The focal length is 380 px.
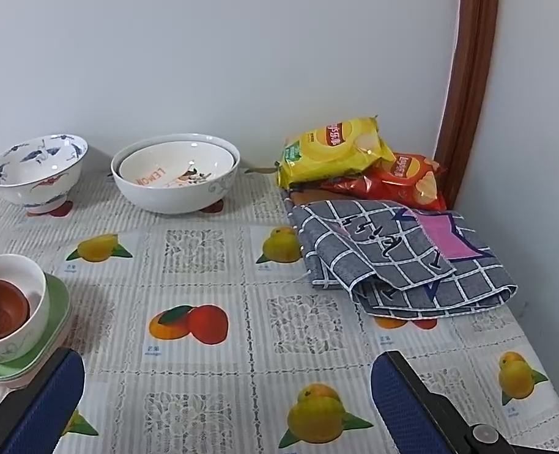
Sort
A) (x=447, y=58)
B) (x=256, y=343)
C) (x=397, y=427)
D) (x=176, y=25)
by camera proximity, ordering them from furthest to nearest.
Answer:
1. (x=447, y=58)
2. (x=176, y=25)
3. (x=256, y=343)
4. (x=397, y=427)

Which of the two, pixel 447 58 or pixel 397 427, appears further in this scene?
pixel 447 58

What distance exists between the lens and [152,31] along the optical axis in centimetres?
52.8

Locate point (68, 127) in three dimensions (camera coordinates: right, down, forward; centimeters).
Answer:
(-36.9, -18.5, 57.9)

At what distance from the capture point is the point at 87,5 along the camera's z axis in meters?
0.474

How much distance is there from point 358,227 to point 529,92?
0.394 m

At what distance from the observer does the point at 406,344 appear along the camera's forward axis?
381 mm

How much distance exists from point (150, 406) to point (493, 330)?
0.400 meters

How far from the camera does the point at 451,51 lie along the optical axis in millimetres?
627

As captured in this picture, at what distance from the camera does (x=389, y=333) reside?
0.393 meters

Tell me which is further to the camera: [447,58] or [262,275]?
[447,58]

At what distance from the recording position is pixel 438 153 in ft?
2.414

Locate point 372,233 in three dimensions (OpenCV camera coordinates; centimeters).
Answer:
(12.1, 0.8, 47.8)

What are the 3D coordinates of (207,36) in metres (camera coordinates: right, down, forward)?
(-0.108, -0.313, 0.553)

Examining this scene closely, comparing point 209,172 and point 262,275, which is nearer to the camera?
point 262,275

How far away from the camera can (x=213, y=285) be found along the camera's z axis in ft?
1.401

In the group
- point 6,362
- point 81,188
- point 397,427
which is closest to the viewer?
point 397,427

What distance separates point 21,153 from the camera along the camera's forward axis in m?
0.538

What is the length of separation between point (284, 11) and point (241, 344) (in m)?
0.512

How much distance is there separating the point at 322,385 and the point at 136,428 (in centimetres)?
17.6

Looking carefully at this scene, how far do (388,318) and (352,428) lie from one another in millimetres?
143

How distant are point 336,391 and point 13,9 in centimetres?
72.9

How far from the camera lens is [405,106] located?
0.679 m
